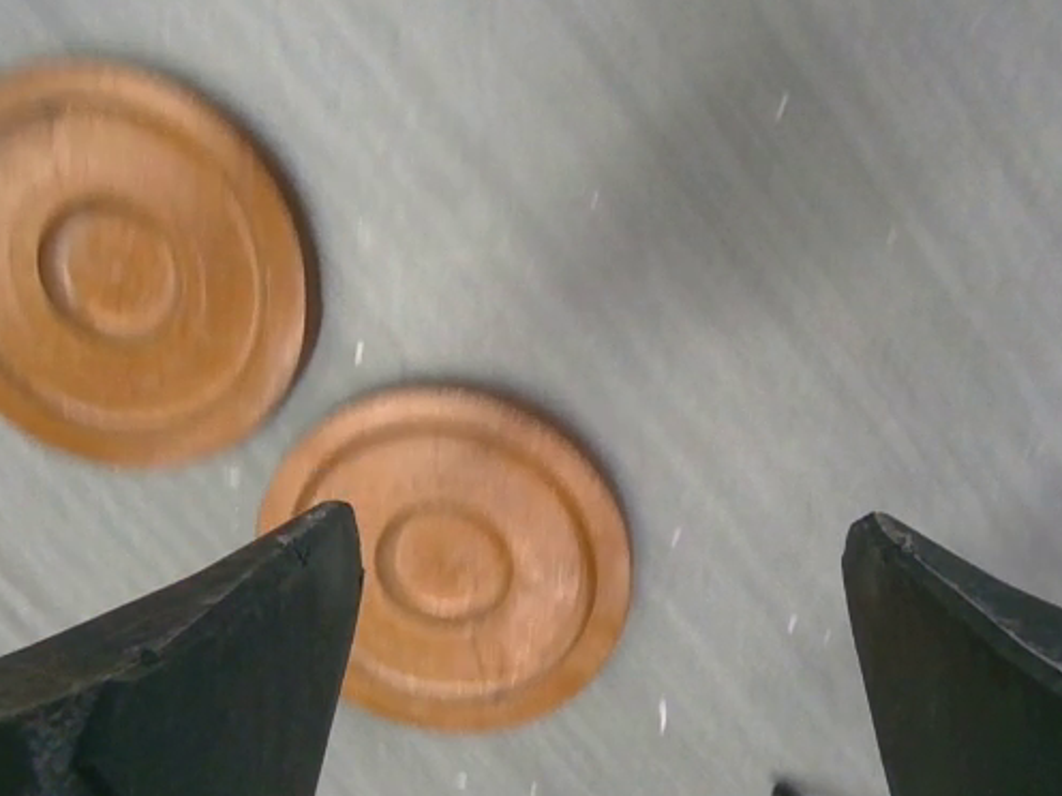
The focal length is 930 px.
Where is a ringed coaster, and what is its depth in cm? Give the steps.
Location: (103, 242)
Opposite edges: (40, 64), (173, 462)
Size in the image = √((173 - 40)² + (462 - 64)²) = 420 px
Physical size ≈ 10.8 cm
Depth = focal length · physical size / size in the image = 930 · 10.8 / 420 = 23.9 cm
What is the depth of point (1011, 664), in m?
0.087
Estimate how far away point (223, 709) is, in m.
0.098
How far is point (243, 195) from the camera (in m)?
0.238
